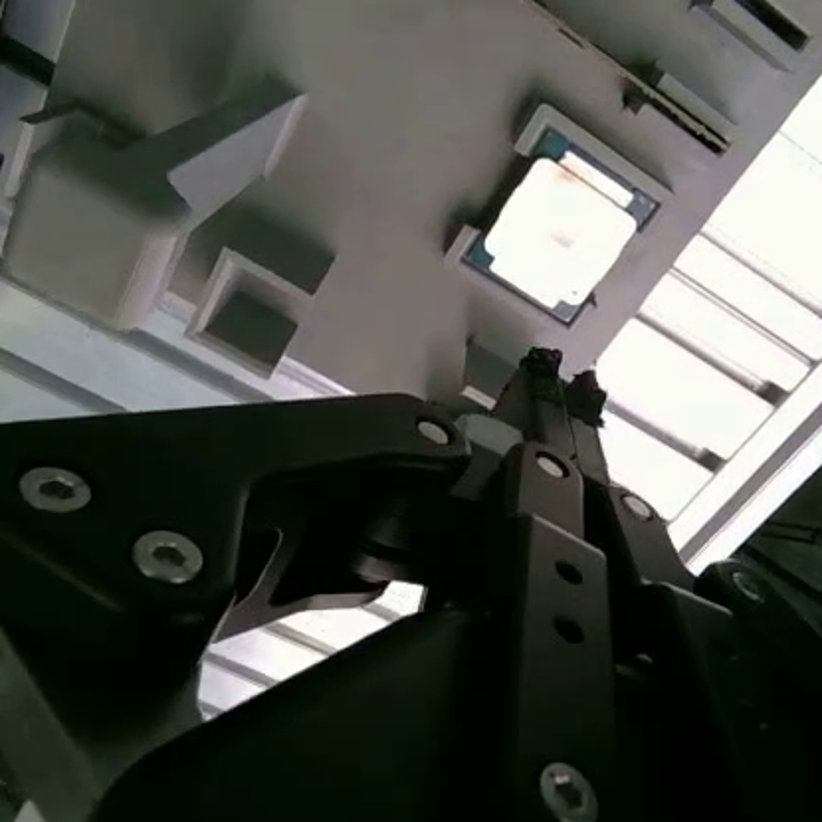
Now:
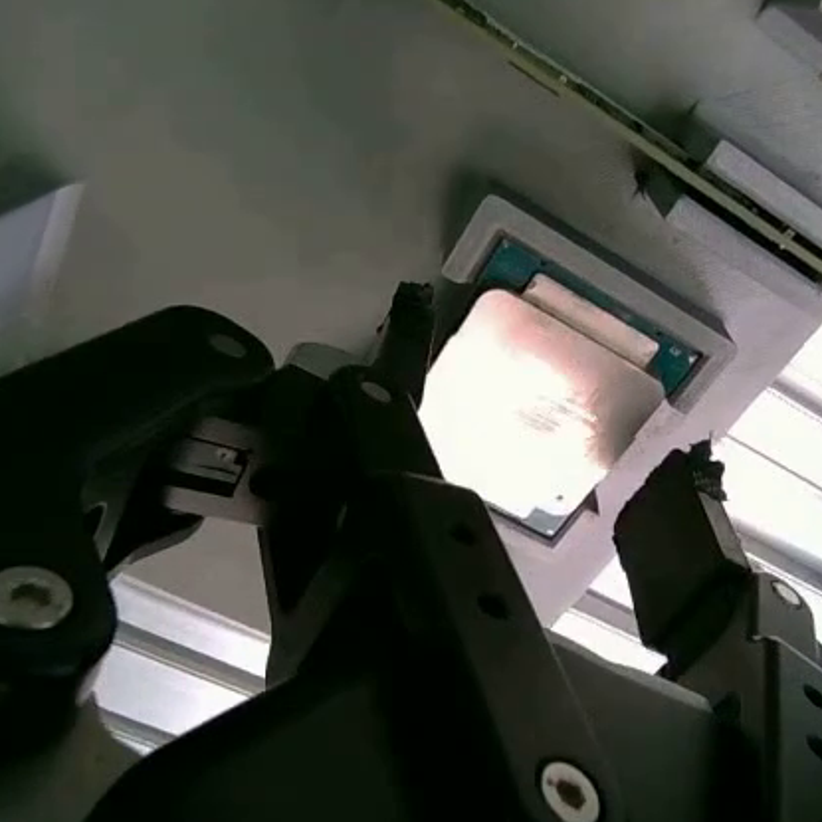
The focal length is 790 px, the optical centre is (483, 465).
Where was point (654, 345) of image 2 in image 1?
[631, 196]
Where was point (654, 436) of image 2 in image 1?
[631, 262]
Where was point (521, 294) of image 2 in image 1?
[557, 162]
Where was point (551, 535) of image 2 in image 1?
[568, 322]
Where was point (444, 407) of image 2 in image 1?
[510, 229]
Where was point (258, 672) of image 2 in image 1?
hidden
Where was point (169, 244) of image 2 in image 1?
[354, 130]
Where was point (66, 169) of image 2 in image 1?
[302, 83]
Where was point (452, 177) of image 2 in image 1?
[521, 95]
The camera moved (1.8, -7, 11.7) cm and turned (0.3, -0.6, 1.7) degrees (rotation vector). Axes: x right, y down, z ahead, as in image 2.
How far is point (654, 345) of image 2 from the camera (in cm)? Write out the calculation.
Same point in image 1: (631, 196)
Lens distortion: small
Corrected for the turn = (631, 196) rotated by (-0.3, 0.6, -1.7) degrees = (631, 196)
Parallax in y = 196 - 345 = -149 px
Pixels from centre = 196 - 465 = -269 px
Depth = (focal length * move down - pixels from centre * move ahead) / parallax = (790 * (-7) - (-269) * 11.7) / (-149) = (-5530 - (-3147.3)) / (-149) = -2382.7 / (-149) = 16.0 cm
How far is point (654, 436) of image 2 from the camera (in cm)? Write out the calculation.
Same point in image 1: (631, 262)
Lens distortion: small
Corrected for the turn = (631, 262) rotated by (-0.3, 0.6, -1.7) degrees = (633, 262)
Parallax in y = 262 - 436 = -174 px
Pixels from centre = 262 - 465 = -203 px
Depth = (focal length * move down - pixels from centre * move ahead) / parallax = (790 * (-7) - (-203) * 11.7) / (-174) = (-5530 - (-2375.1)) / (-174) = -3154.9 / (-174) = 18.1 cm
